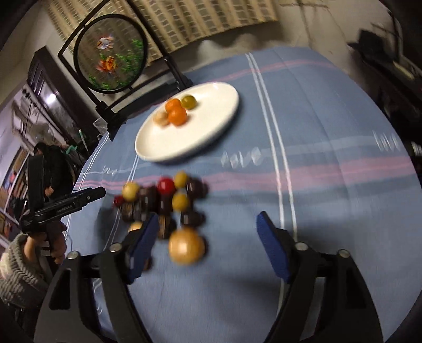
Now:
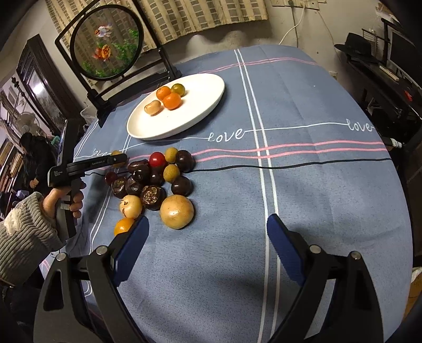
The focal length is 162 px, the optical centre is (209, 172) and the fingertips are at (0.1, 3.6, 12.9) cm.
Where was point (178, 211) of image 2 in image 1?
[188, 248]
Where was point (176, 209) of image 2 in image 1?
[185, 247]
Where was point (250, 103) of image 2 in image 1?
[267, 115]
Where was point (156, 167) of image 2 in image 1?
[164, 194]
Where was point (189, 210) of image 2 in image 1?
[199, 248]
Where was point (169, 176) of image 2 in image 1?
[178, 206]
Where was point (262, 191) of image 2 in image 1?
[280, 224]
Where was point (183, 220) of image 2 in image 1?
[193, 258]
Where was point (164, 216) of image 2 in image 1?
[172, 252]
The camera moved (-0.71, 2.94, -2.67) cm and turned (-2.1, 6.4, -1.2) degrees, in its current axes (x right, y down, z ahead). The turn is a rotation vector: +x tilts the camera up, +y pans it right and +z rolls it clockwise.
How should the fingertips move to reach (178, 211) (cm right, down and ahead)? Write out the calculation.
Same point in image 1: (188, 248)
Lens distortion: too large to triangulate
Depth by eye ≈ 19.5 cm
Right of the camera = (x - centre x) * depth / focal length = (178 - 209) * 19.5 / 162 = -3.7 cm
Down from the camera = (y - centre y) * depth / focal length = (211 - 172) * 19.5 / 162 = 4.7 cm
From the fingertips = (right, down, depth) - fingertips = (-3.7, 4.7, 19.5) - (0.1, 3.6, 12.9) = (-3.8, 1.1, 6.6) cm
Would closing now pinch that exact spot? no
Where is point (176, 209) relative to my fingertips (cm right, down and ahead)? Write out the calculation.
Same point in image 1: (185, 247)
Lens distortion: too large to triangulate
Depth by eye ≈ 19.5 cm
Right of the camera = (x - centre x) * depth / focal length = (176 - 209) * 19.5 / 162 = -4.0 cm
Down from the camera = (y - centre y) * depth / focal length = (209 - 172) * 19.5 / 162 = 4.5 cm
From the fingertips = (right, down, depth) - fingertips = (-4.0, 4.5, 19.5) - (0.1, 3.6, 12.9) = (-4.1, 0.9, 6.6) cm
Would closing now pinch that exact spot? no
